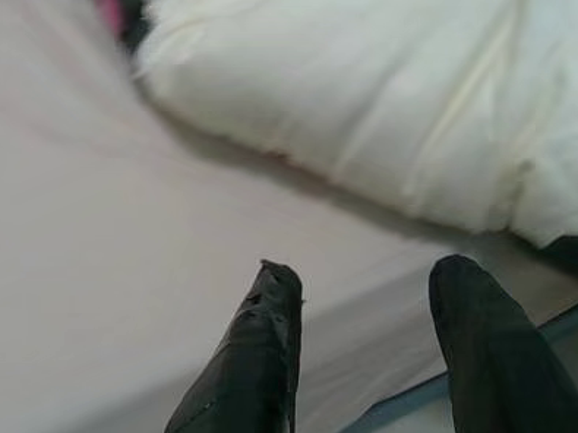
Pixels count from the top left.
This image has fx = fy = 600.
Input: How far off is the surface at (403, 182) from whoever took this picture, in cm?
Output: 37.1 centimetres
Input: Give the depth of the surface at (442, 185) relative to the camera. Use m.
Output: 0.366 metres
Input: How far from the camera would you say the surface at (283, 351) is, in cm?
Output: 8.0 centimetres
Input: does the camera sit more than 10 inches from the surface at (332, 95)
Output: yes
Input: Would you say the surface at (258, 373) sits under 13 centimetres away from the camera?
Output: yes
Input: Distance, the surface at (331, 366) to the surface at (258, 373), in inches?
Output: 13.0 inches
